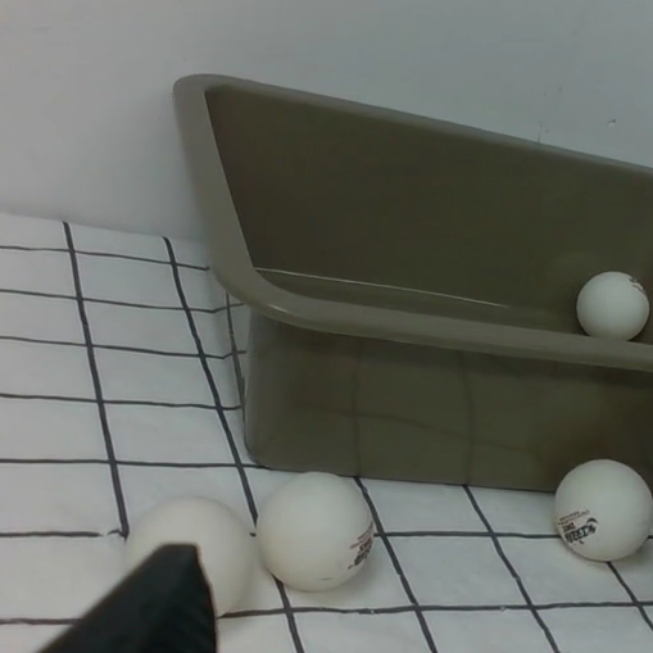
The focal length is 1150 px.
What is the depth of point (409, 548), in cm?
42.7
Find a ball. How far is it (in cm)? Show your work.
Pixel: (602, 497)
Endpoints: (604, 459), (604, 561)
Apparent span = 561 - 459 = 102 px
Physical span ≈ 4.0 cm
Depth = focal length × physical span / apparent span = 1150 × 4.0 / 102 = 45.1 cm
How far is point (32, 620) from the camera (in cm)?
33.8
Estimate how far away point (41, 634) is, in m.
0.334
